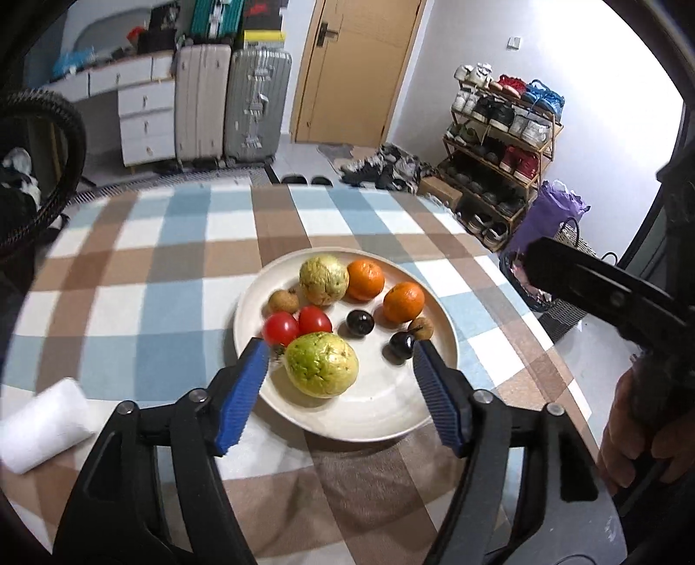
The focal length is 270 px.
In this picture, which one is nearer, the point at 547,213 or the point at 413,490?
the point at 413,490

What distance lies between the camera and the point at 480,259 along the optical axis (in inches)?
17.90

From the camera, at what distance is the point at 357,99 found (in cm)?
232.8

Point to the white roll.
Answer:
[44, 424]

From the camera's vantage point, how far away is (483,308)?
352mm

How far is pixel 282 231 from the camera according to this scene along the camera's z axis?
0.378 m

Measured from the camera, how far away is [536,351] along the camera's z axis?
1.013 ft

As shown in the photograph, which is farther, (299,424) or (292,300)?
(292,300)

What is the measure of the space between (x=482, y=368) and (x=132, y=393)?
0.368m

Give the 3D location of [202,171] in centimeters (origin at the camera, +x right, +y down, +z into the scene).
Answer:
(-88.0, -64.6, 145.1)

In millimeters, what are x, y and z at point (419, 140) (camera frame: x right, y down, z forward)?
(833, -1401, 2499)

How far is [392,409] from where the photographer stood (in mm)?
217

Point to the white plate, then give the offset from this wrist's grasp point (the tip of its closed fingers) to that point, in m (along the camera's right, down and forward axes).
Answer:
(378,417), offset (0.033, 0.090, 0.075)

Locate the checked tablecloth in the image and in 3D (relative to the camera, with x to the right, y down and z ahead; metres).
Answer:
(152, 261), at (-0.238, -0.015, 0.277)

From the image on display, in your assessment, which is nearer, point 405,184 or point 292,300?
point 292,300

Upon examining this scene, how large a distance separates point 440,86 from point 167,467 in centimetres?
299.4

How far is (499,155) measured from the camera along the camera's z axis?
1.430m

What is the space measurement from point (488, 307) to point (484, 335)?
0.202 ft

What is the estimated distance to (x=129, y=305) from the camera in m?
0.224

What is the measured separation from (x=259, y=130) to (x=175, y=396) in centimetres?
167.8

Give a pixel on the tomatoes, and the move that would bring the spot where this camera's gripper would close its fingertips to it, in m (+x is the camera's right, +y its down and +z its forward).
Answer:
(293,327), offset (-0.041, 0.012, 0.098)
